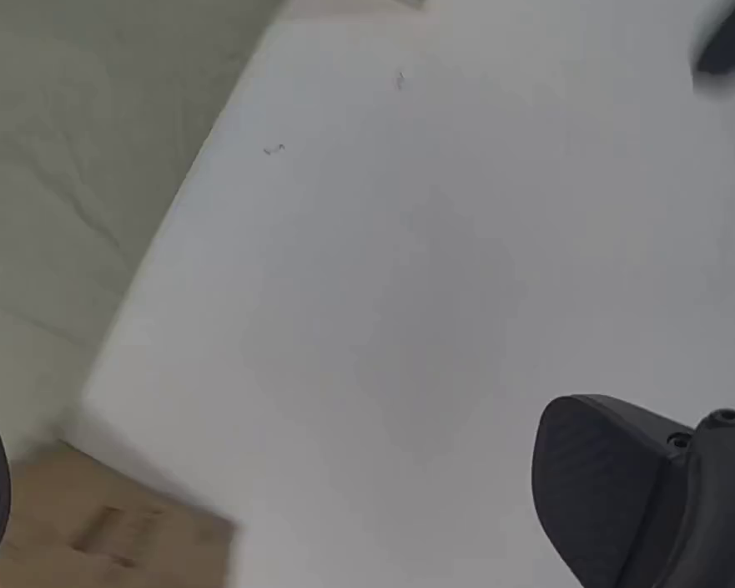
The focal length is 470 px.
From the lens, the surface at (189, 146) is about 0.945 m away.
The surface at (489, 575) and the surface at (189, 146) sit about 1.370 m from each other.
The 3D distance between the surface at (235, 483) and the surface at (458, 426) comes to 0.569 m.
